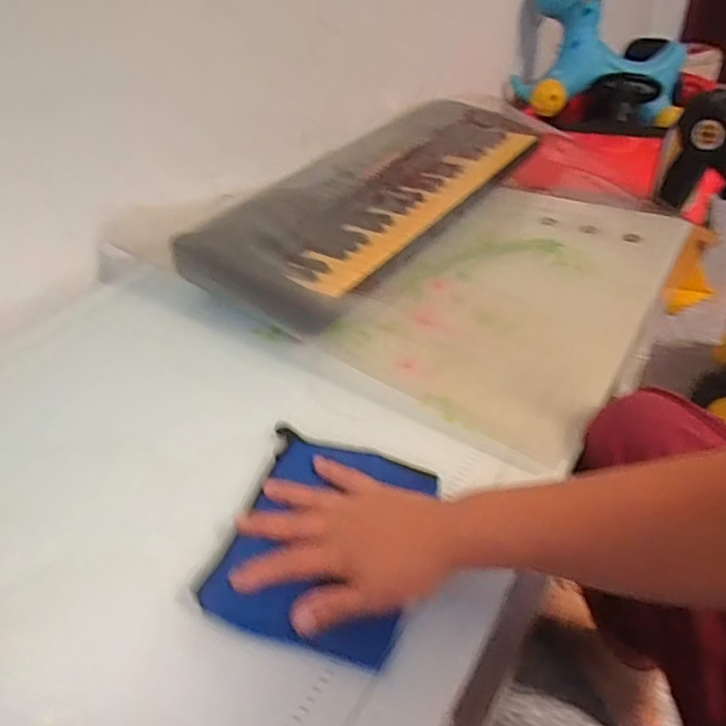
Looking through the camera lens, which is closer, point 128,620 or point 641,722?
point 128,620

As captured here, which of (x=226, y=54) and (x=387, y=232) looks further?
(x=226, y=54)

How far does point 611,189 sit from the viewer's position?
1044mm

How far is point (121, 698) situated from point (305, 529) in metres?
0.168

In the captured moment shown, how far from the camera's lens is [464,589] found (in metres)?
0.407

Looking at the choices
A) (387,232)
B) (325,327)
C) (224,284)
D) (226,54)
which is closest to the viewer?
(325,327)

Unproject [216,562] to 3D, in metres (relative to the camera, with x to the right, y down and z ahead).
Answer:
(-0.117, 0.159, 0.461)

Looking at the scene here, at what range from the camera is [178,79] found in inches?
39.51

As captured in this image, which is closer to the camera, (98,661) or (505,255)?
(98,661)

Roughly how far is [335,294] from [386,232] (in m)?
0.178

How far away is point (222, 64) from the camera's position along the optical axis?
3.331ft

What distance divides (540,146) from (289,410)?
29.59 inches

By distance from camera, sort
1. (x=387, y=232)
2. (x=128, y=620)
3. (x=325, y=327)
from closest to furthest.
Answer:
(x=128, y=620) → (x=325, y=327) → (x=387, y=232)

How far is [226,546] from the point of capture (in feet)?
1.540

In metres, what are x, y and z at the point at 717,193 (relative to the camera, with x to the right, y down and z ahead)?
(0.634, -0.303, 1.030)

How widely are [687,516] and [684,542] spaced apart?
0.67 inches

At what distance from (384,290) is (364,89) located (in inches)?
27.39

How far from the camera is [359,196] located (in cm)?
85.3

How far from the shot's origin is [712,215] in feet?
3.461

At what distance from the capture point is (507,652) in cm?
86.9

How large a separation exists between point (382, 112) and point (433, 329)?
791 millimetres

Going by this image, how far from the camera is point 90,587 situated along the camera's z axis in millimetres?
473

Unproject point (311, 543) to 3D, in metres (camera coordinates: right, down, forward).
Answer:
(-0.040, 0.141, 0.450)
